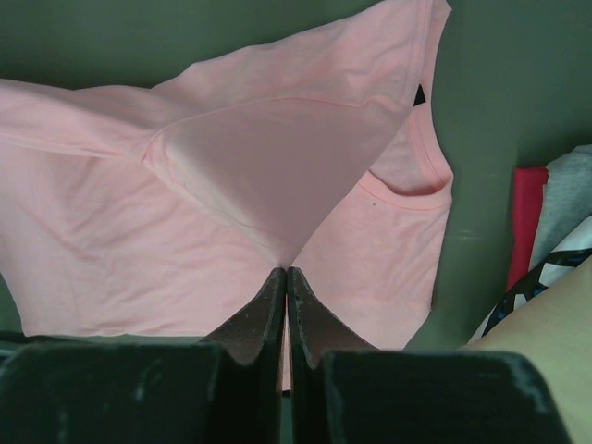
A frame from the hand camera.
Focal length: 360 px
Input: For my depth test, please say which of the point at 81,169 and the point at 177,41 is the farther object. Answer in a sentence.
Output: The point at 81,169 is further.
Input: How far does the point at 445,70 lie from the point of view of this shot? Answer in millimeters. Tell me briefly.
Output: About 302mm from the camera.
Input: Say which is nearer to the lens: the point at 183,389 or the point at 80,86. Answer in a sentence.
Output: The point at 183,389 is the nearer one.
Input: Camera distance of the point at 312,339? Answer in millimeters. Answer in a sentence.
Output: It's 78mm away.
